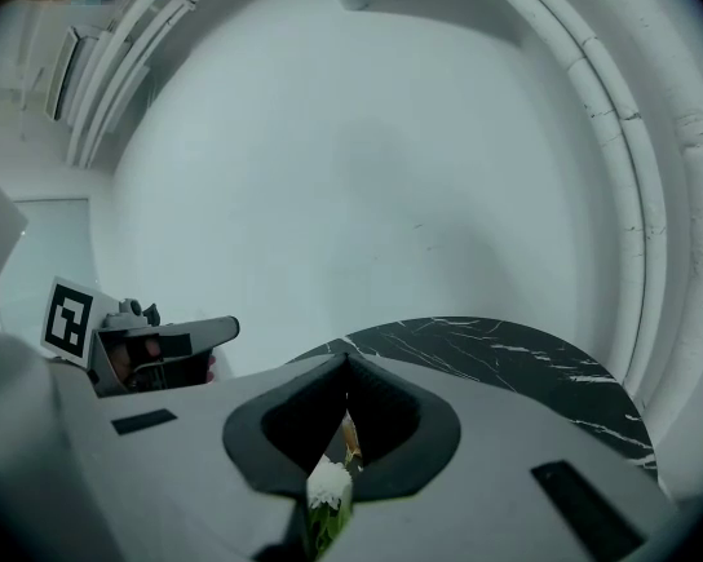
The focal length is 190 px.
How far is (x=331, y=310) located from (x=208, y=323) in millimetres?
559

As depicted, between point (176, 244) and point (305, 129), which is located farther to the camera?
point (176, 244)

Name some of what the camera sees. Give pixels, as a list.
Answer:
- flowers [328,489]

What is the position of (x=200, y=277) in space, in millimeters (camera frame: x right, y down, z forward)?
(-801, -6, 891)

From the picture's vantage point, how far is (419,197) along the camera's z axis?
1.758 feet

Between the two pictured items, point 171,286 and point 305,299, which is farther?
point 171,286

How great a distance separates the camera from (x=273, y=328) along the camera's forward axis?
81.1 centimetres

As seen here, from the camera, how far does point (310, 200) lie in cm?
63.4

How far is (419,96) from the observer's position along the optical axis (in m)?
0.445

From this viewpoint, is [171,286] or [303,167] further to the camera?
[171,286]

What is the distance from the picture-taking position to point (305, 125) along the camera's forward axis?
0.570m

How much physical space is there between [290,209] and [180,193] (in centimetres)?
80.1

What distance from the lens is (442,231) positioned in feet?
1.776

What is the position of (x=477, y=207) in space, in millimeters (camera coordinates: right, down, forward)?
(373, -211, 492)

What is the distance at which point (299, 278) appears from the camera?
717 mm

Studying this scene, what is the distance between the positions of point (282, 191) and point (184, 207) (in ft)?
2.290

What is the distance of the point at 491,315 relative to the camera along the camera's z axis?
0.549 meters

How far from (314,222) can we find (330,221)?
0.191 ft
